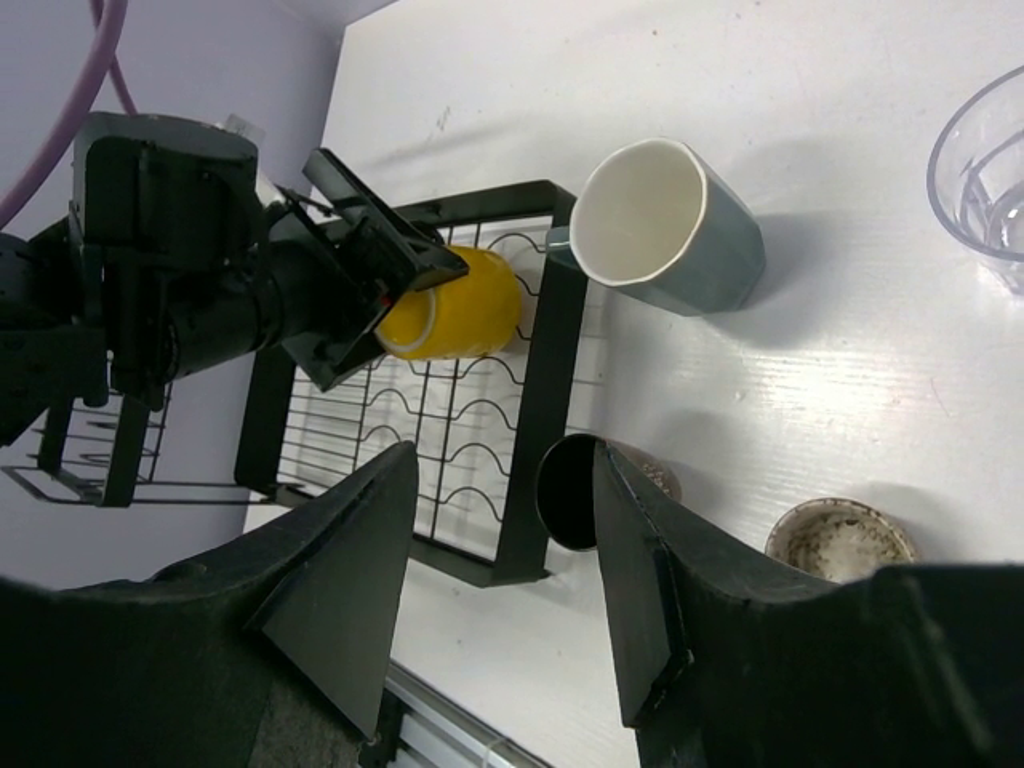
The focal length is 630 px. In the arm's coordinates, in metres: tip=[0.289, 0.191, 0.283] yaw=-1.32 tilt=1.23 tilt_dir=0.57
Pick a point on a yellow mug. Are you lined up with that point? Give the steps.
Yellow mug: at (460, 319)
Going straight down, the gripper lands at: (823, 497)
Error right in the picture ≈ -0.218 m
Error up in the picture ≈ 0.130 m
Picture right, in the arm's axes = (cos(yaw), sin(yaw)) = (cos(-1.32), sin(-1.32)) = (0.248, -0.969)
Picture up, in the arm's axes = (-sin(yaw), cos(yaw)) = (0.969, 0.248)
Move = error right × picture right + error up × picture up = -0.218 × (0.248, -0.969) + 0.130 × (0.969, 0.248) = (0.072, 0.243) m
New position = tip + move = (0.289, 0.191) + (0.072, 0.243) = (0.361, 0.434) m
Length of the move = √(0.072² + 0.243²) = 0.253 m
Lined up (within 0.02 m)? 0.253 ≥ 0.02, so no
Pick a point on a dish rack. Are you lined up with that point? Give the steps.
Dish rack: at (482, 420)
Going straight down, the gripper lands at: (823, 497)
Error right in the picture ≈ -0.269 m
Error up in the picture ≈ 0.072 m
Picture right, in the arm's axes = (cos(yaw), sin(yaw)) = (cos(-1.32), sin(-1.32)) = (0.248, -0.969)
Picture up, in the arm's axes = (-sin(yaw), cos(yaw)) = (0.969, 0.248)
Move = error right × picture right + error up × picture up = -0.269 × (0.248, -0.969) + 0.072 × (0.969, 0.248) = (0.003, 0.279) m
New position = tip + move = (0.289, 0.191) + (0.003, 0.279) = (0.292, 0.470) m
Length of the move = √(0.003² + 0.279²) = 0.279 m
Lined up (within 0.02 m)? 0.279 ≥ 0.02, so no
